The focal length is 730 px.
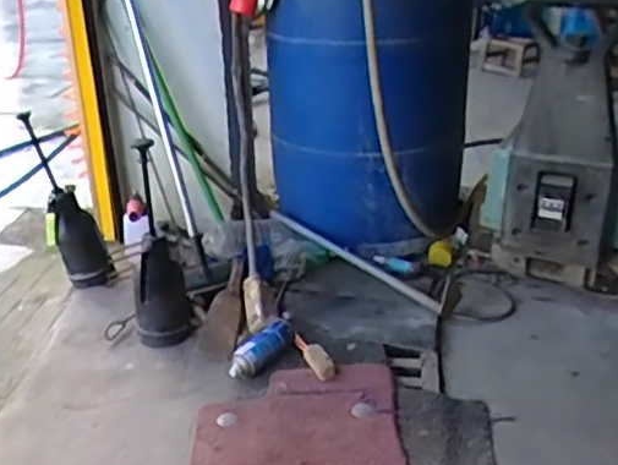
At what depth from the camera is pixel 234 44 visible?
6.768 ft

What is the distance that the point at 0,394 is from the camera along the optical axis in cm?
164.0

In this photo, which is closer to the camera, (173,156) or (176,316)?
(176,316)

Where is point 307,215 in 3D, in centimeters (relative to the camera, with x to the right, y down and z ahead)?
(-0.4, -4.9, 217.7)

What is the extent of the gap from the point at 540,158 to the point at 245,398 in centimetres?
88.6

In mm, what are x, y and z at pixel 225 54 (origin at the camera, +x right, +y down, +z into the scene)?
(-234, -499, 2065)

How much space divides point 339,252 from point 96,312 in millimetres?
709

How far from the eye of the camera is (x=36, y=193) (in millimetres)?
2654

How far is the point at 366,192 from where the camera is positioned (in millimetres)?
2073

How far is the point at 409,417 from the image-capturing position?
59.79 inches

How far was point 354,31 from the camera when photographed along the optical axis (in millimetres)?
1836

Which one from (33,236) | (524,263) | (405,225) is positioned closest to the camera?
(524,263)

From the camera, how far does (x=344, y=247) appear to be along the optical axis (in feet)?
7.194

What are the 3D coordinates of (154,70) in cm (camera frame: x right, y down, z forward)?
(-42.5, -44.6, 201.9)

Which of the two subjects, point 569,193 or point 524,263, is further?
point 524,263

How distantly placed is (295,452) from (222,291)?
0.645 metres

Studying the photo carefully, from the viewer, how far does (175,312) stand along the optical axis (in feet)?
5.880

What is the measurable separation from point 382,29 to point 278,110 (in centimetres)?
45.8

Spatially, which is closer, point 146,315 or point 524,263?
point 146,315

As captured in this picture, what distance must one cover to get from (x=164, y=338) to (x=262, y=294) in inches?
10.25

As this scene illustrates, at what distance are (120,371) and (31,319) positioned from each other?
0.376 m

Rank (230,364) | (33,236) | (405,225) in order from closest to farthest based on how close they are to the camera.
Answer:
1. (230,364)
2. (405,225)
3. (33,236)

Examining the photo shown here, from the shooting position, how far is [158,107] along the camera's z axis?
206.4 centimetres
